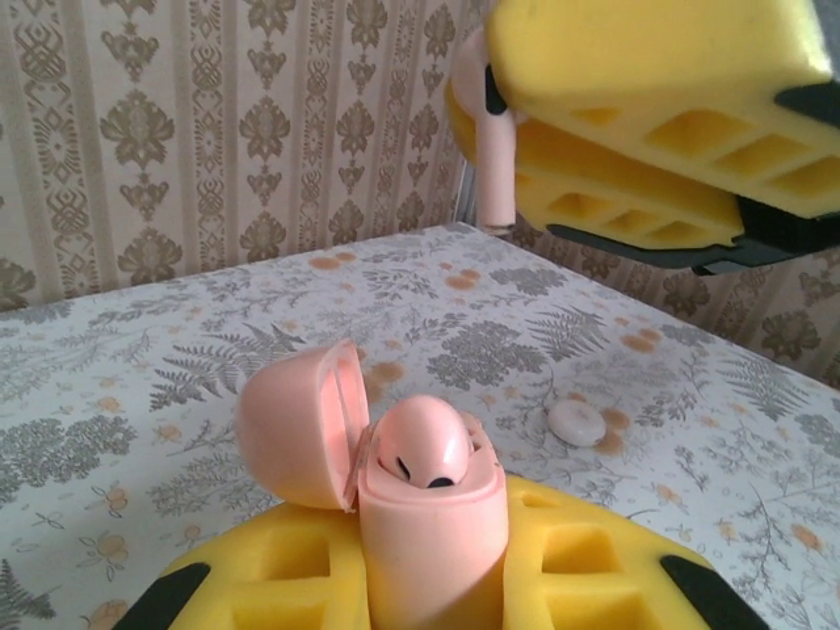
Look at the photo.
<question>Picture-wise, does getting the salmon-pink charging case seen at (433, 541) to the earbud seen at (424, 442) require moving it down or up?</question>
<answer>up</answer>
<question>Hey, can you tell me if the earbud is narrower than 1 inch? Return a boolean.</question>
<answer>true</answer>
